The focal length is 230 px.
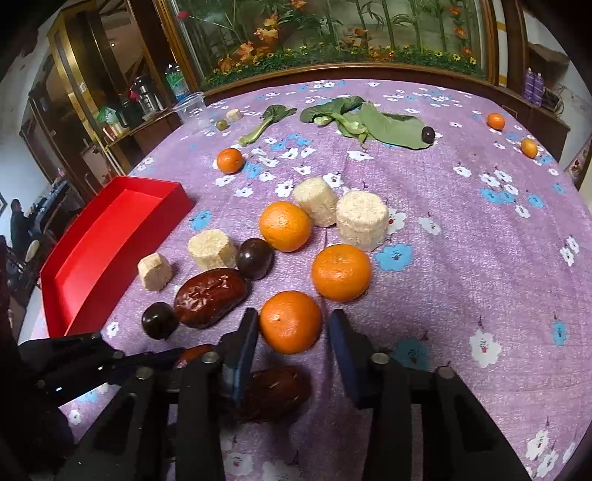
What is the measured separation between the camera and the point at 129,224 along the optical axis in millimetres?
249

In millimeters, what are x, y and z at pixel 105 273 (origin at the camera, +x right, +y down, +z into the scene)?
(-173, 17, 157)

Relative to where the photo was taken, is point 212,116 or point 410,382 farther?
point 212,116

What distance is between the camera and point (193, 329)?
5.60 inches

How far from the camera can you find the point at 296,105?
378 millimetres

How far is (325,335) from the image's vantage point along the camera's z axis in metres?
0.123

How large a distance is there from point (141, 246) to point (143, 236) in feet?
0.036

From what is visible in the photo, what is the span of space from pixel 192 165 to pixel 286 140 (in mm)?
149

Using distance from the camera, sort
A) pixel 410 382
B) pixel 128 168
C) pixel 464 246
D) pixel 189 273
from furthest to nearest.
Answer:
pixel 128 168
pixel 189 273
pixel 464 246
pixel 410 382

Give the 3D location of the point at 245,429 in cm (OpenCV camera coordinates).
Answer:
(-2.6, 9.6, 9.6)

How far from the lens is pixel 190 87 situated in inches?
41.81

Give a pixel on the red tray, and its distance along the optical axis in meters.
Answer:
(111,241), 0.239 meters

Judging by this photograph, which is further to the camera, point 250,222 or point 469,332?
point 250,222

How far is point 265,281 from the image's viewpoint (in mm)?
153

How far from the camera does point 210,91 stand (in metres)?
1.085

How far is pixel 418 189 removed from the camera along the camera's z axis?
17.6cm

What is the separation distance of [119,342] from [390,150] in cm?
33.7

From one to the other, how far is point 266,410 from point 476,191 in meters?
0.245
